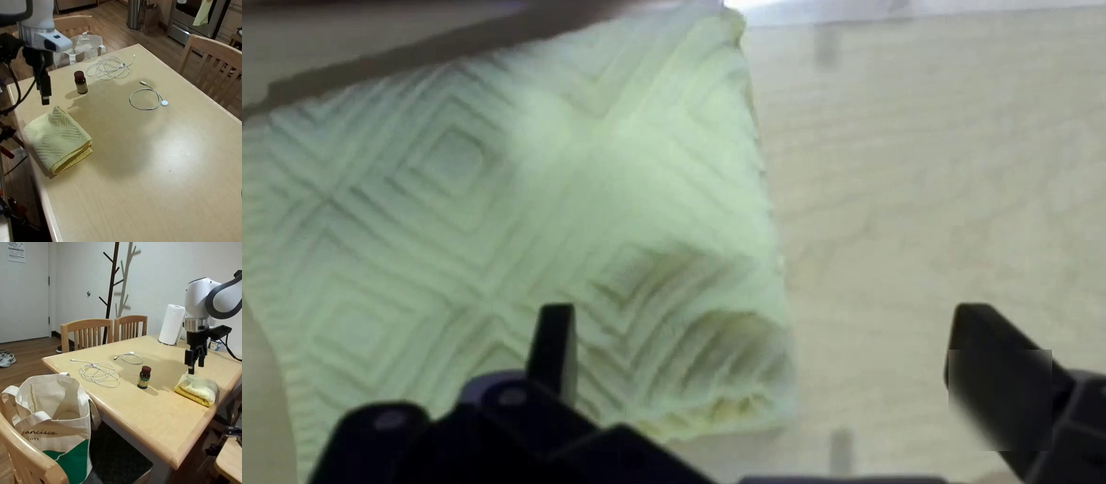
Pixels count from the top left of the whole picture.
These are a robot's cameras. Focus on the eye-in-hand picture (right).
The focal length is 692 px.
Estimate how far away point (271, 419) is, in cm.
31.3
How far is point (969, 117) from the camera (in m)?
0.279
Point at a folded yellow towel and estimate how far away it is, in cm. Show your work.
Pixel: (510, 206)
Endpoints: (244, 293), (771, 209)
Span in pixels = sqrt((771 - 244)^2 + (293 - 209)^2) = 534 px
True span: about 21.2 cm
Depth = focal length * true span / span in pixels = 692 * 21.2 / 534 = 27.5 cm
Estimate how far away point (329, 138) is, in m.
0.265
